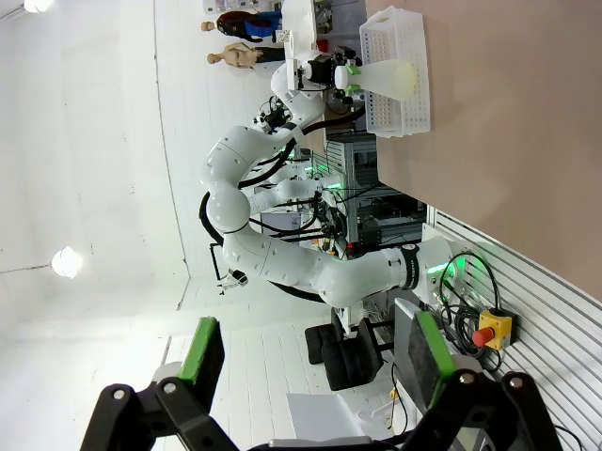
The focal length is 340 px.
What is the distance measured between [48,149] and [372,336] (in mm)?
4252

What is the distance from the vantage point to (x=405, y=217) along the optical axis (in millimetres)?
2283

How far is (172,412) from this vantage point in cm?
8.2

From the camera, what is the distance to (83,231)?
12.304 feet

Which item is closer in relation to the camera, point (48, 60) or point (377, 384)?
point (377, 384)

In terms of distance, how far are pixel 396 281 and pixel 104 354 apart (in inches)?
128.16

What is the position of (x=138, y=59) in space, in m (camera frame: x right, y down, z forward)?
(-1.926, -2.005, 3.362)

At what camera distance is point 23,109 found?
122.15 inches

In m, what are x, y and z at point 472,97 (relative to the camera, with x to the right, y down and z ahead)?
(0.302, -0.233, 0.518)

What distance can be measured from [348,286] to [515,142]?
49.2 centimetres

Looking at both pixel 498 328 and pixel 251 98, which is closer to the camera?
pixel 498 328

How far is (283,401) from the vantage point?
2477 mm

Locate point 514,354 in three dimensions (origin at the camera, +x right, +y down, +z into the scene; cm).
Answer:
(48.8, 28.9, 63.9)

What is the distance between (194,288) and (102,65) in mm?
3035

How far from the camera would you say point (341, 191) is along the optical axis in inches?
78.21

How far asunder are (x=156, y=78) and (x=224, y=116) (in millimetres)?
961

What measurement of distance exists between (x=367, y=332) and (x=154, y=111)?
10.905 ft

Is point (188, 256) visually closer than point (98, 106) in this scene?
No

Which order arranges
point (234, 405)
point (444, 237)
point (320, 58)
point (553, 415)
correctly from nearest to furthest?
point (553, 415) → point (320, 58) → point (444, 237) → point (234, 405)

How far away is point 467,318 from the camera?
0.797 m

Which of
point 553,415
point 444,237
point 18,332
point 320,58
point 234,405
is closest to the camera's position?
point 553,415

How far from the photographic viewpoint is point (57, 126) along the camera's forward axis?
3.314m

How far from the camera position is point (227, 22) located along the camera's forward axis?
3.150 m
